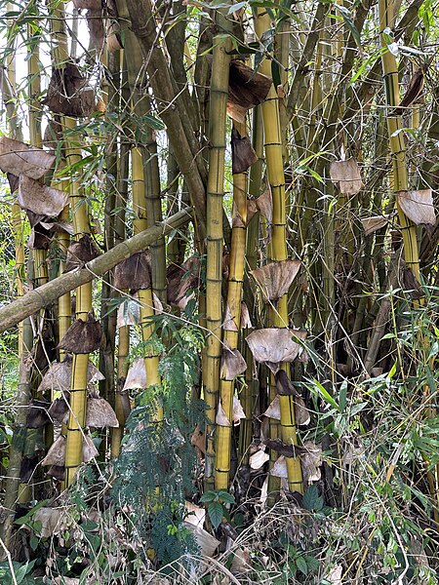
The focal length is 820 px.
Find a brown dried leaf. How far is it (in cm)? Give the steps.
Location: (64, 376)
Edge pixels: (41, 381), (99, 370)
Size in the image = √((99 - 41)² + (381 - 370)²) = 59 px
True size ≈ 28.5 cm
Distance = focal length × true size / size in the image = 820 × 28.5 / 59 = 396.1 cm
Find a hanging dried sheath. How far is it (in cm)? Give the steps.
Location: (245, 90)
Edge pixels: (239, 121), (250, 67)
Size in the image = √((250 - 239)² + (121 - 67)²) = 55 px
True size ≈ 23.7 cm
Distance = focal length × true size / size in the image = 820 × 23.7 / 55 = 353.3 cm
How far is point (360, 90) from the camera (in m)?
4.34
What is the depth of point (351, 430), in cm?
355.5
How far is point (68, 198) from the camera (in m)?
3.92
